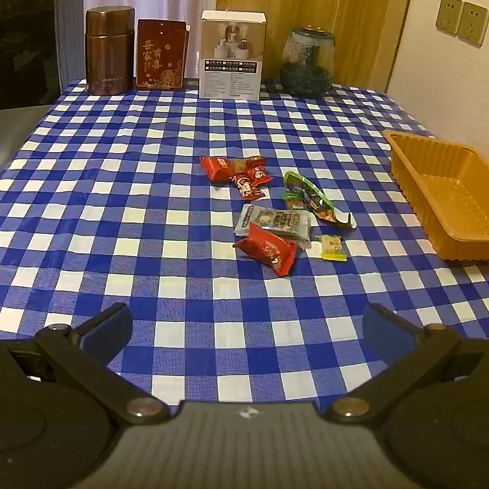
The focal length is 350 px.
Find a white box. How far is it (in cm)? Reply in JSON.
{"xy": [232, 37], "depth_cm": 64.4}
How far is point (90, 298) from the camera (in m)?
0.31
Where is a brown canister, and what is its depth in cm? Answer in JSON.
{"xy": [109, 37], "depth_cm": 62.3}
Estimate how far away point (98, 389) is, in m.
0.06
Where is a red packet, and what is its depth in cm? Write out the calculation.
Position in the image: (277, 252)
Opposite edges: (248, 234), (292, 262)
Size in the image = √((292 − 248)² + (262 − 234)²) = 52 px
Actual size ≈ 5.6 cm
Depth = focal length × actual size ÷ size in the image = 350 × 5.6 ÷ 52 = 37.7 cm
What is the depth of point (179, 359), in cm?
28.1
